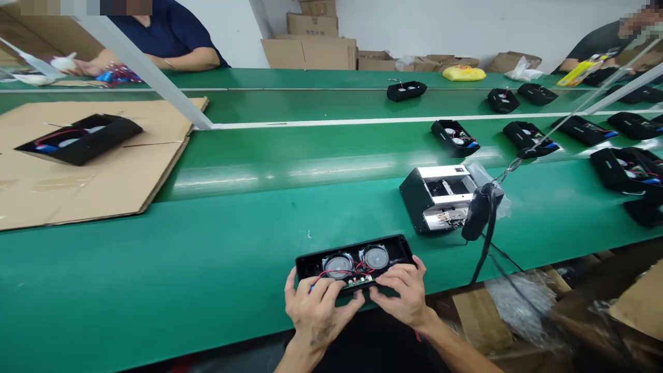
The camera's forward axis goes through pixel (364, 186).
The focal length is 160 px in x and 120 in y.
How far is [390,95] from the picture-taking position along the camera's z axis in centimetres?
88.6

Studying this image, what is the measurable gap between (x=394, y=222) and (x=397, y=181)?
176 mm

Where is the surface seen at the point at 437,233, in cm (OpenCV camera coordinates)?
(19.1, 16.5, 42.7)

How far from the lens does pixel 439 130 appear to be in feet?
2.167

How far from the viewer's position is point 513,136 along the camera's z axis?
2.380 feet

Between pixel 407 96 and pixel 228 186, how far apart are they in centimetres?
99.8

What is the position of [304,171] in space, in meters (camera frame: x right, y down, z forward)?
(-0.198, -0.064, 0.542)

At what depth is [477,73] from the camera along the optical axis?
42.78 inches

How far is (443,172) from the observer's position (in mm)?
379

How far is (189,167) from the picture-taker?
1.742 ft

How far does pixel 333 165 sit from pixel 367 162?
11.6 centimetres

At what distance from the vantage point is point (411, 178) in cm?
40.3

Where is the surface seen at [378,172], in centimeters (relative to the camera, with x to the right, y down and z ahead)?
(4.9, -6.1, 55.0)

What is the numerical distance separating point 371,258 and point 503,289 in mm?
828

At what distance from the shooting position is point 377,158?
595 mm

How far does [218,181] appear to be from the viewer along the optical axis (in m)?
0.495

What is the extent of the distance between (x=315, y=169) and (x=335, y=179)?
0.092 meters

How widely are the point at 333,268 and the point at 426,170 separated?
13.31 inches
